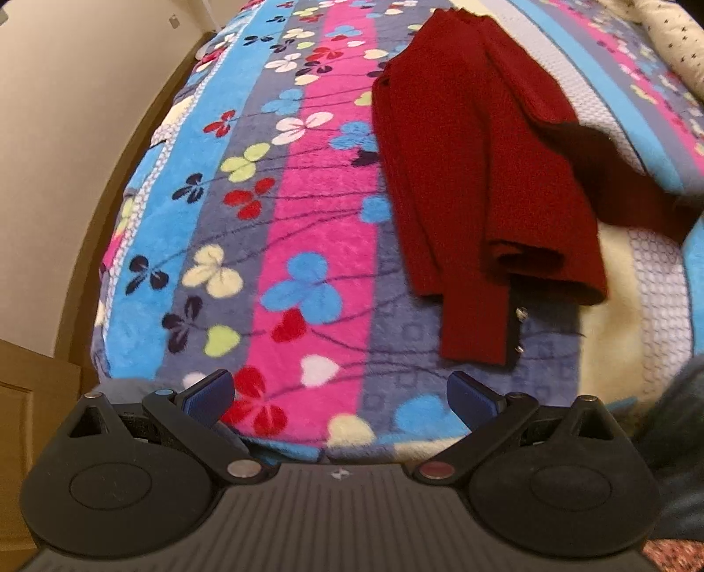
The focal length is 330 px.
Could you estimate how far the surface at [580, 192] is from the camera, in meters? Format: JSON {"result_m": 0.242}
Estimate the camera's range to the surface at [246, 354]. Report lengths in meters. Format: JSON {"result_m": 0.298}
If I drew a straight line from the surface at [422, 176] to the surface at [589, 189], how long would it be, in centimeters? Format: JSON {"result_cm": 18.1}
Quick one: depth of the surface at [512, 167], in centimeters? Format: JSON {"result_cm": 24.9}
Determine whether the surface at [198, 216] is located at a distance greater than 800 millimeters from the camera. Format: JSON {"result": false}
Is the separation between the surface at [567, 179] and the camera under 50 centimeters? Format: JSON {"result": true}
